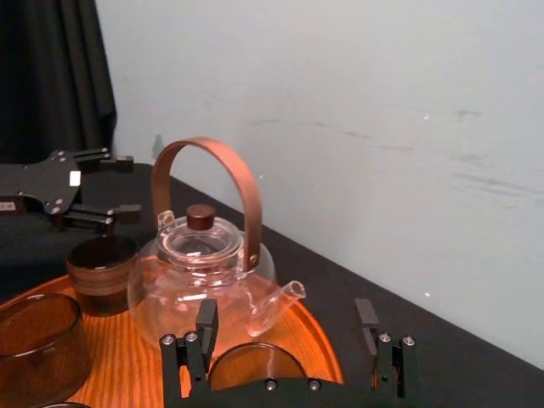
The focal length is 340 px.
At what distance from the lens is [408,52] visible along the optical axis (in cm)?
35.0

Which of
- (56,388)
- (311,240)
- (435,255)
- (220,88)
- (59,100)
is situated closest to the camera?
(56,388)

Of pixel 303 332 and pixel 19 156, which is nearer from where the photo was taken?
pixel 303 332

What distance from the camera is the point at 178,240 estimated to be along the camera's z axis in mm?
308

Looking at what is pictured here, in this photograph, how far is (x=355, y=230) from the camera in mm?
448

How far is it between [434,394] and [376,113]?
0.293 m

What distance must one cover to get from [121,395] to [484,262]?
36.2 cm

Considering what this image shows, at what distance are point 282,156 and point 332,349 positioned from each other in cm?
28.9

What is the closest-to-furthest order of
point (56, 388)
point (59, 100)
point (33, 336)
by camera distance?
point (56, 388) < point (33, 336) < point (59, 100)

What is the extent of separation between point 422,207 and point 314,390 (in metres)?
0.306

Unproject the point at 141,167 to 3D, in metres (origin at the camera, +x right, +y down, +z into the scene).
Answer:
(-0.318, -0.099, 0.802)

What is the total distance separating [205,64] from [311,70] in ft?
0.787

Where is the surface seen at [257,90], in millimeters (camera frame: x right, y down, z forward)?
(-25, -183, 515)

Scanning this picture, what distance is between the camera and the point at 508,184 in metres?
0.314

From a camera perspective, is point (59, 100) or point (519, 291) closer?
point (519, 291)

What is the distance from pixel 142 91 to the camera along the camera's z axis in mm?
774

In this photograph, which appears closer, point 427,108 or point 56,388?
point 56,388

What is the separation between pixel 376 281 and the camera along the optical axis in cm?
44.3

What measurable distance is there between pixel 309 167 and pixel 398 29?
20.0 cm

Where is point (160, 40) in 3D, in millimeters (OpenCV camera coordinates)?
(-230, -342, 673)

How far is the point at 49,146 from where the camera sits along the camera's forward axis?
0.891 metres

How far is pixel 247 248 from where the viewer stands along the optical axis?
27.5cm

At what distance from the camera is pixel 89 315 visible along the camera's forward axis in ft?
1.122
